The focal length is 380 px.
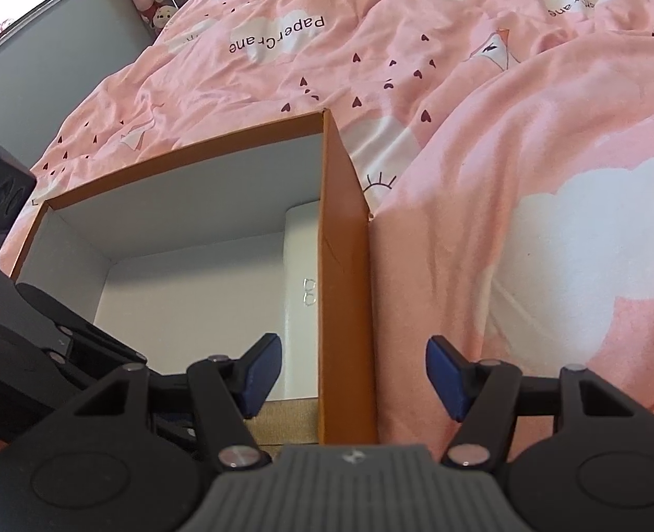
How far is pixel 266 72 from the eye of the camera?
54.3 centimetres

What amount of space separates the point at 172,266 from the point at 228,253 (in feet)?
0.216

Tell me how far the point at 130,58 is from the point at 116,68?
0.133 metres

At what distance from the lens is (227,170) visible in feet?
0.945

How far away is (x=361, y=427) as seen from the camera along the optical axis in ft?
0.653

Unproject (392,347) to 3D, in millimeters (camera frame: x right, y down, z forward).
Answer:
(43, 54, 253)

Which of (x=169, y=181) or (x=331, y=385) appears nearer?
(x=331, y=385)

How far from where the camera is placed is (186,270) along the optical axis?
362mm

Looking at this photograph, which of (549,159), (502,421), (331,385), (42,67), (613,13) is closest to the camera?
(502,421)

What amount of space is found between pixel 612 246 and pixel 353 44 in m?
0.460

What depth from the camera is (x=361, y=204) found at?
0.294 metres

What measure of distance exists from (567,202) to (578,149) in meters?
0.063

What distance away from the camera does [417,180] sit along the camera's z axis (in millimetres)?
313

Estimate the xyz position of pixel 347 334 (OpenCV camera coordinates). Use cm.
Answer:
(1.1, 3.6, 20.4)

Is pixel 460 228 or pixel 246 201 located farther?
pixel 246 201

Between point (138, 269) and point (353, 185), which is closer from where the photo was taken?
point (353, 185)

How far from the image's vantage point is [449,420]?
0.214 m

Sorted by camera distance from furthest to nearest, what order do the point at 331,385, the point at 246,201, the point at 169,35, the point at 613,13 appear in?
the point at 169,35 → the point at 613,13 → the point at 246,201 → the point at 331,385

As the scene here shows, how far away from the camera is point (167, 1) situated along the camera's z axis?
1.717 meters

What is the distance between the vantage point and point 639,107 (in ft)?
0.736

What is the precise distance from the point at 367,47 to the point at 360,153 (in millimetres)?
215

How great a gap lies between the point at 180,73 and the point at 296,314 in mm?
564

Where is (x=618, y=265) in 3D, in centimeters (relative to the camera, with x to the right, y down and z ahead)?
(13.6, 0.1, 14.6)
